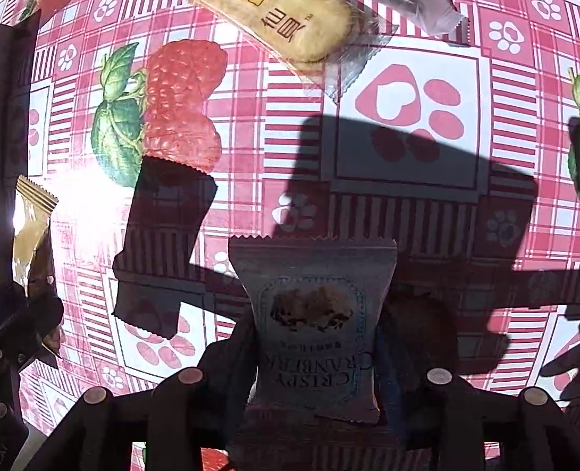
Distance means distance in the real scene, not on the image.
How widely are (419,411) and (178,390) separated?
0.055 metres

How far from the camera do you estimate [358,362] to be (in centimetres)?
9.5

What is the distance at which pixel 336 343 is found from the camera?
9.5 centimetres

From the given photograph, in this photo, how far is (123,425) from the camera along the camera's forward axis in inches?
2.29

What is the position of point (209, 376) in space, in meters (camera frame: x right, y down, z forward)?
(-0.020, 0.035, 0.074)

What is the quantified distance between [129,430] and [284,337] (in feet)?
0.176

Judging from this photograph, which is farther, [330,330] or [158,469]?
[330,330]

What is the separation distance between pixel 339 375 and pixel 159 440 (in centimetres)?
6.2

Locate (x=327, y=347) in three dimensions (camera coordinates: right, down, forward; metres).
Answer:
(0.011, 0.034, 0.095)

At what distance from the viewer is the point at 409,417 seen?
0.061 meters

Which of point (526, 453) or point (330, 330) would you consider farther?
point (330, 330)

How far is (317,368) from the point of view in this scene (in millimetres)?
97

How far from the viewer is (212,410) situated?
2.57 inches

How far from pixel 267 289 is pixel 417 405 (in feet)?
0.174

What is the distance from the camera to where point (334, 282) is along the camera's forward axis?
93 mm

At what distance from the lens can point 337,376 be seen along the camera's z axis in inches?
3.80

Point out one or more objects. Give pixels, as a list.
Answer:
- gold packet [28, 233]
